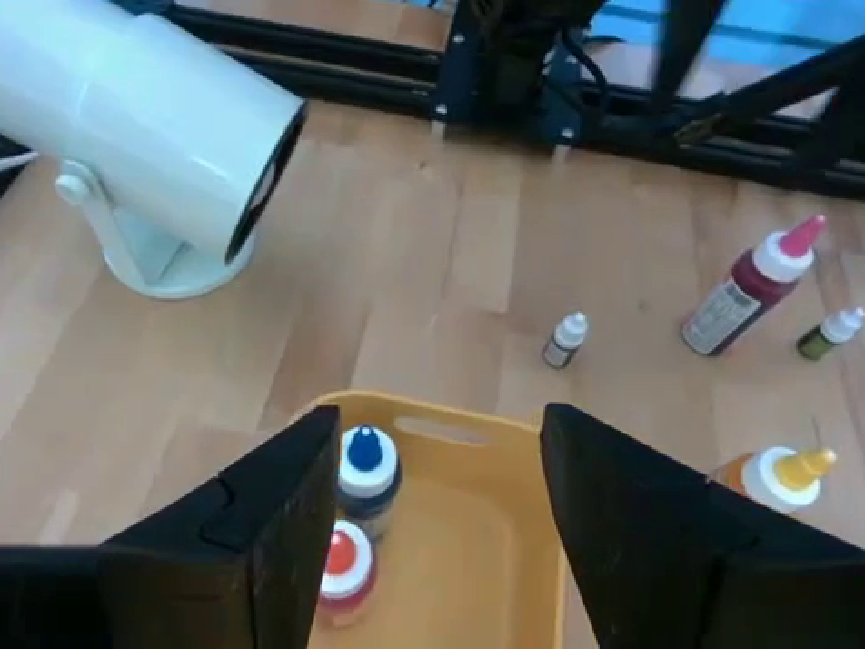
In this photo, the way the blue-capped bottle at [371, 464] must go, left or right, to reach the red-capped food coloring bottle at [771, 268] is right.
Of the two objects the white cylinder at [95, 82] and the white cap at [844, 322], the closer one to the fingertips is the white cylinder.
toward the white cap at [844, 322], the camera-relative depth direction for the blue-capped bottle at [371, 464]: farther
